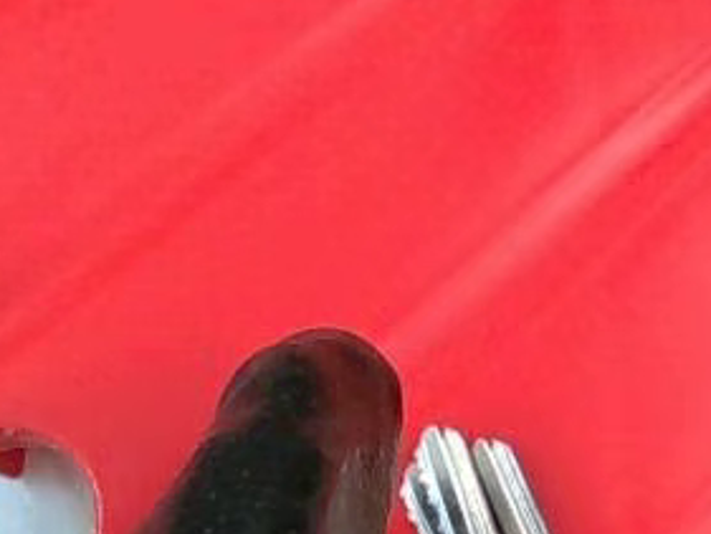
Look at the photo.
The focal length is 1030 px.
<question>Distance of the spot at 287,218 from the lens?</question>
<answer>16.3 centimeters.</answer>
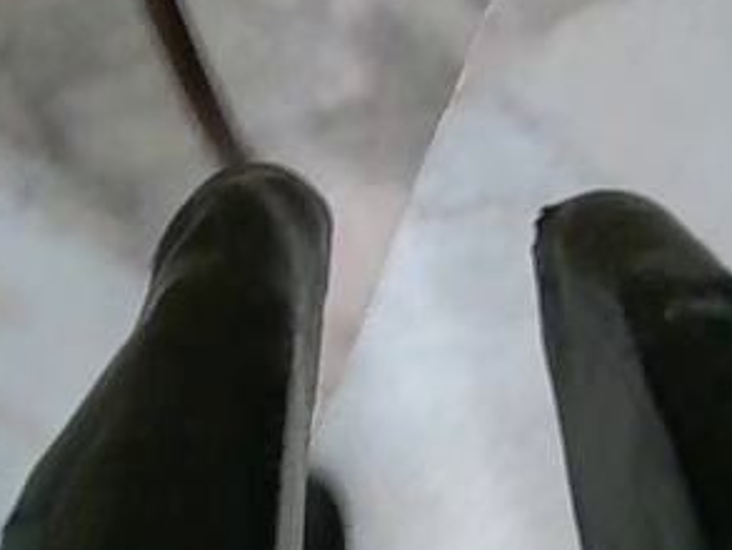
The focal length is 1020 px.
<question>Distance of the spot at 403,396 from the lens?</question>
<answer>67.8 centimeters.</answer>
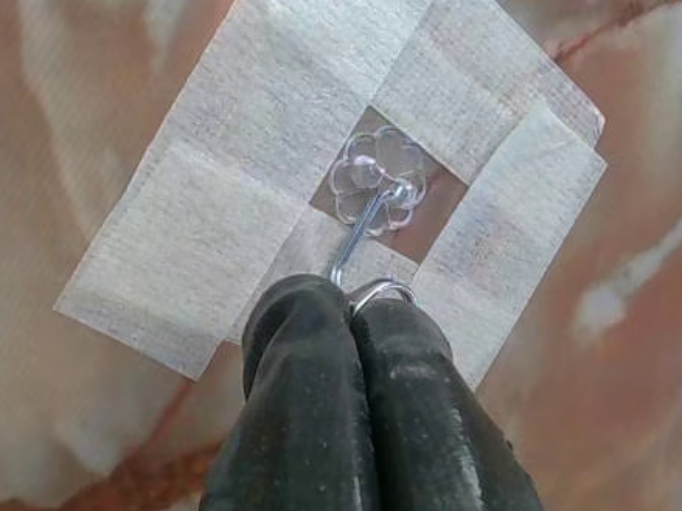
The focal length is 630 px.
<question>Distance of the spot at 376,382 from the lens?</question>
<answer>6.9 centimeters.</answer>
